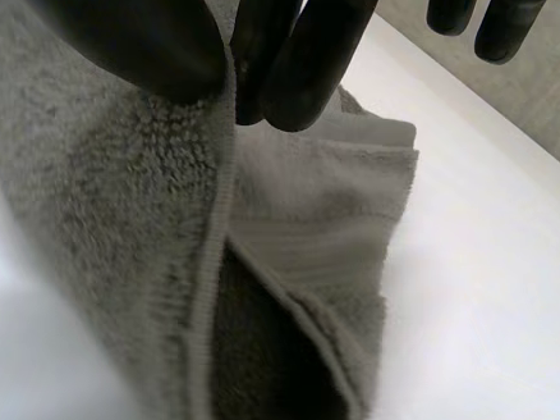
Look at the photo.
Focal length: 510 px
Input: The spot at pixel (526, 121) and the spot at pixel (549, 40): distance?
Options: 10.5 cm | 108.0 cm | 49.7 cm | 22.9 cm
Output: 10.5 cm
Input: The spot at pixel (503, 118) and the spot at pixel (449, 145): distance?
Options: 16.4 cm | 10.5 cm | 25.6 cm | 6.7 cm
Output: 25.6 cm
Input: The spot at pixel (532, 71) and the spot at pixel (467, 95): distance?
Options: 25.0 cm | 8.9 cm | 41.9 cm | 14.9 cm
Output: 8.9 cm
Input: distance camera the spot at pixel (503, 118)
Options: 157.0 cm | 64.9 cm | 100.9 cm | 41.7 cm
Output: 64.9 cm
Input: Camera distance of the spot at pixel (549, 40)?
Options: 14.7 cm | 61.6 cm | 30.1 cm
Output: 61.6 cm
